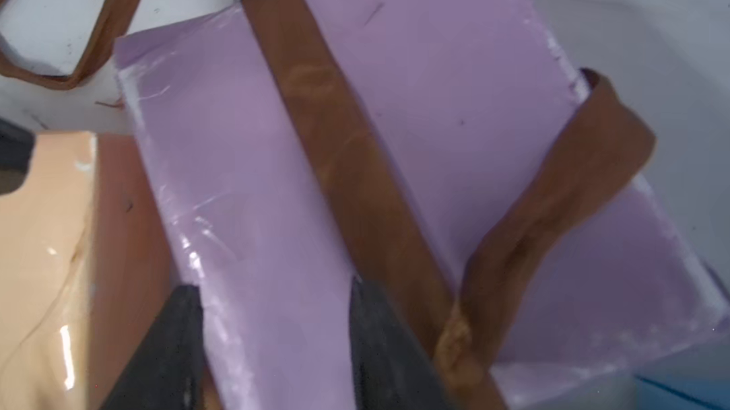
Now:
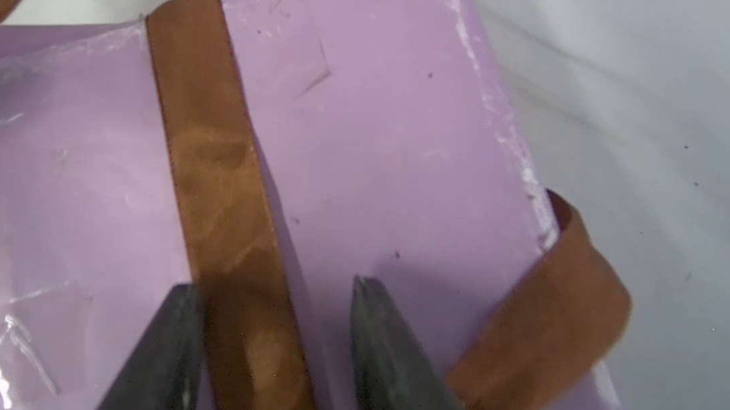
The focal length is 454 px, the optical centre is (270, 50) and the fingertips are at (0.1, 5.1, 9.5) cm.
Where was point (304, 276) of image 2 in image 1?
[392, 153]
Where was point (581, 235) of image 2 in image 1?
[608, 91]
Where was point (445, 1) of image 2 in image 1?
out of view
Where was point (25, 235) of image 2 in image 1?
[193, 164]
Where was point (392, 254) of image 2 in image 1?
[458, 122]
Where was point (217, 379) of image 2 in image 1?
[346, 229]
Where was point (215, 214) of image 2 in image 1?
[320, 121]
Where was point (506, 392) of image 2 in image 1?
[560, 208]
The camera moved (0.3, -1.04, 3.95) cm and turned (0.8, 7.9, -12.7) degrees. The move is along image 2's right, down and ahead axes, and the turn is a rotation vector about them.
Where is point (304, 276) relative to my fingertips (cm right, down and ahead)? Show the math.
In image 1: (392, 153)
Lens distortion: small
Corrected for the turn = (392, 153) rotated by (-0.8, -7.9, 12.7) degrees = (302, 174)
Shift in y = 174 - 276 = -102 px
Pixels from centre = 174 - 50 = 124 px
Depth = (focal length · move down - pixels from centre · move ahead) / shift = (454 · (-1.04) - 124 · 3.95) / (-102) = (-472.16 - 489.8) / (-102) = -961.96 / (-102) = 9.4 cm
Right of the camera ≈ 0.7 cm
Down from the camera ≈ 4.4 cm
From the fingertips = (right, down, depth) - fingertips = (0.7, 4.4, 9.4) - (0.1, 5.1, 9.5) = (0.6, -0.7, -0.1) cm
Between the fingers? yes
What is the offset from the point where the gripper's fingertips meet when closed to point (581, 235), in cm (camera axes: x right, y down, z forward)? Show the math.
In image 1: (608, 91)
Lens distortion: small, but non-square pixels can throw off triangulation
Depth by eye ≈ 9.8 cm
Right of the camera ≈ 6.7 cm
Down from the camera ≈ 3.7 cm
From the fingertips = (right, down, depth) - fingertips = (6.7, 3.7, 9.8) - (0.1, 5.1, 9.5) = (6.6, -1.4, 0.3) cm
Between the fingers? no
